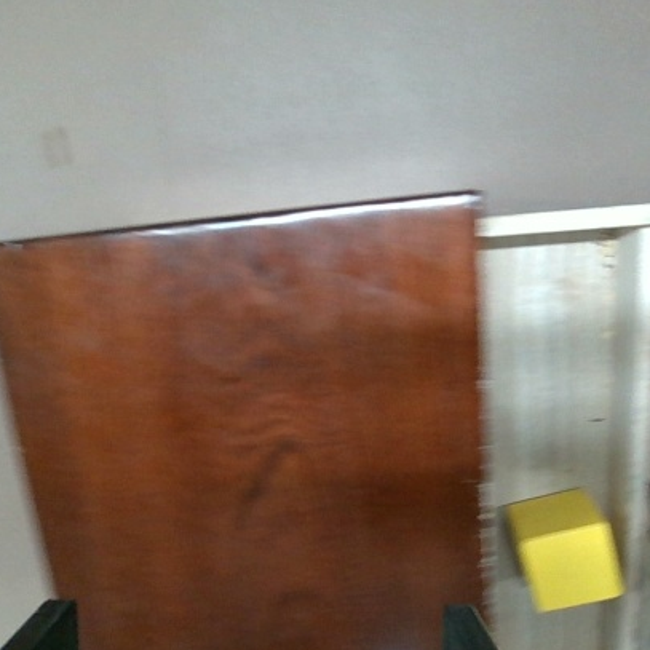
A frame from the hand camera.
> Hey, how wide's the yellow block at 562,537 (centimetres)? Leave out the unit.
5.1
> Give me the range from the camera to the yellow block at 562,537. Answer in centimetres. Leave out the unit.
34.9
